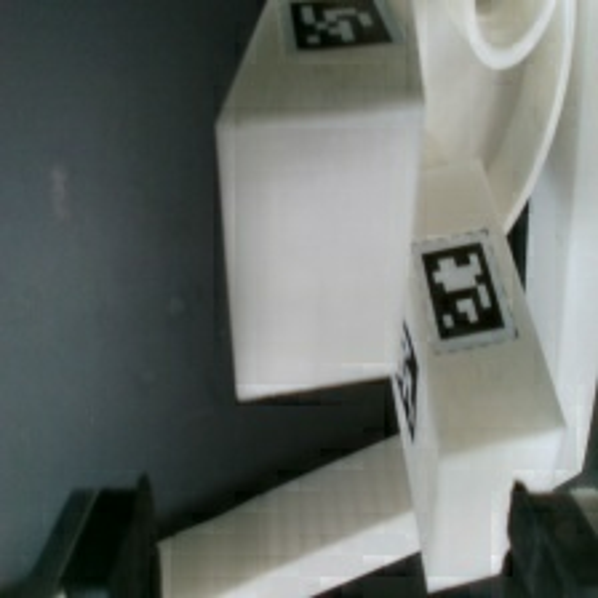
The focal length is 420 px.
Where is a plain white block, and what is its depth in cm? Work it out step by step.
Position in the image: (319, 150)
Opposite edges: (222, 200), (412, 200)
Apparent size = 412 - 222 = 190 px
True size ≈ 3.5 cm
Distance from the camera = focal length × true size / apparent size = 420 × 3.5 / 190 = 7.7 cm
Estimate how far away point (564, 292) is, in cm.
18.3
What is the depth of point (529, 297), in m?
0.209
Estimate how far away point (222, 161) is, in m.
0.073
